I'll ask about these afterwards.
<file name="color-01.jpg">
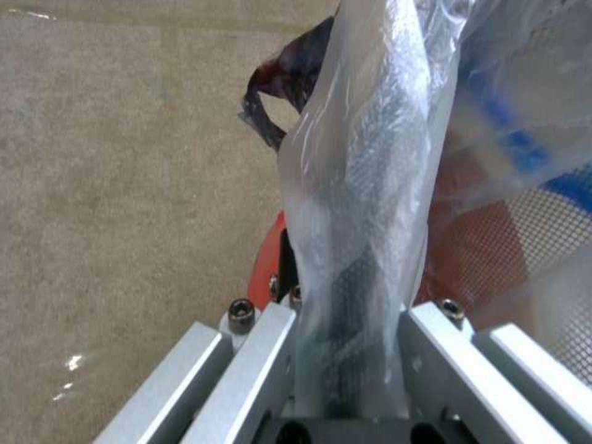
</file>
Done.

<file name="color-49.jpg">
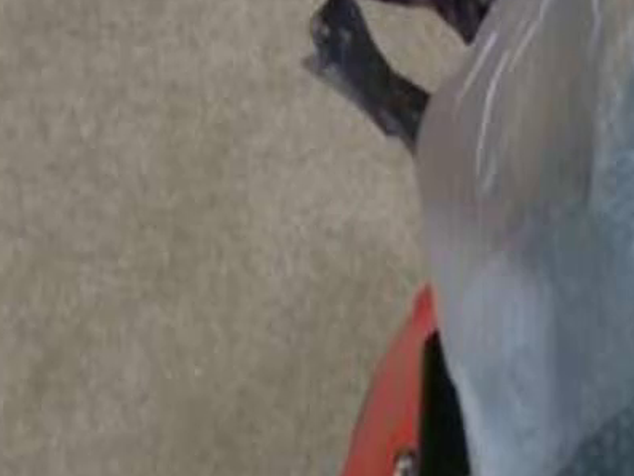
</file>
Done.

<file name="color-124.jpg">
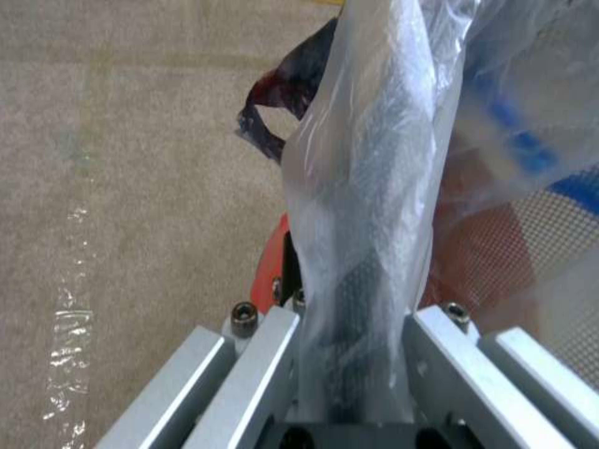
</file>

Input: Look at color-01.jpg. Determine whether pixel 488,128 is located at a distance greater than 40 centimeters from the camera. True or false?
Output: False
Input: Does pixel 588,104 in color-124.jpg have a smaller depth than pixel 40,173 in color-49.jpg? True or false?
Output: True
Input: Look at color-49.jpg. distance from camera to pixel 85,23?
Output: ~63.8 centimeters
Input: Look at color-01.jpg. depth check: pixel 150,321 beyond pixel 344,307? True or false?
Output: True
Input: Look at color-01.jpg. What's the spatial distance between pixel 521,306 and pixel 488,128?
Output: ~9.5 centimeters
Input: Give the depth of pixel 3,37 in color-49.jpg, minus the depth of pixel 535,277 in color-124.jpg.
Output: 41.9 centimeters
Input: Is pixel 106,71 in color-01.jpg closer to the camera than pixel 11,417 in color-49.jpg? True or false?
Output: False
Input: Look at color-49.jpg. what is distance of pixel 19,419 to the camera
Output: ~47.6 centimeters
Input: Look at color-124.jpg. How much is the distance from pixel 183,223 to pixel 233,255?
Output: ~8.8 centimeters
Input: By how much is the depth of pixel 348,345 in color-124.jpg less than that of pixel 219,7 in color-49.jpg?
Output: 56.7 centimeters
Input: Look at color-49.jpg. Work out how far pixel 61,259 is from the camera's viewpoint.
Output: ~53.1 centimeters
